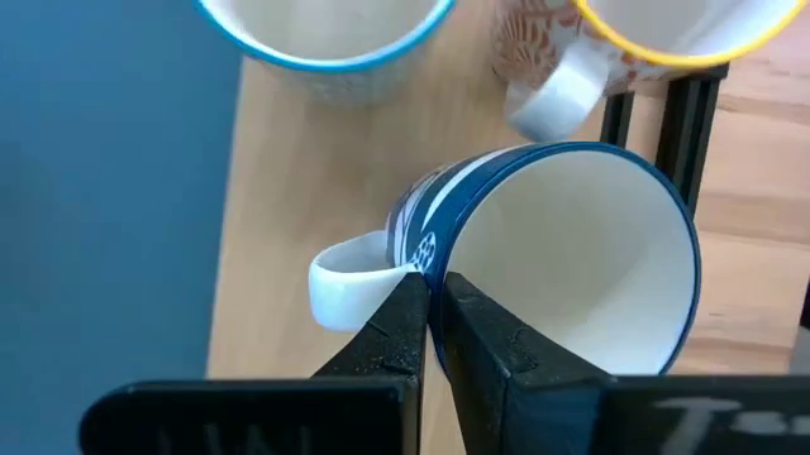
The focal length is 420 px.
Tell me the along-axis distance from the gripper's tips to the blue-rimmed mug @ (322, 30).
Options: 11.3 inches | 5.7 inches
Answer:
5.7 inches
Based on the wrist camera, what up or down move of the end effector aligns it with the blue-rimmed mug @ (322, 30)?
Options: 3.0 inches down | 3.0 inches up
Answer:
3.0 inches up
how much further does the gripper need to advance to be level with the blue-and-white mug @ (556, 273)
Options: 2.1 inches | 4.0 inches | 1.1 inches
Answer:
1.1 inches
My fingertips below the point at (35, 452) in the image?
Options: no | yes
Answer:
no
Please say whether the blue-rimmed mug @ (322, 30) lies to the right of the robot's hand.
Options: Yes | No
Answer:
No
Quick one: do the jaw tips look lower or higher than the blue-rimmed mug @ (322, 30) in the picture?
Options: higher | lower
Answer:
lower
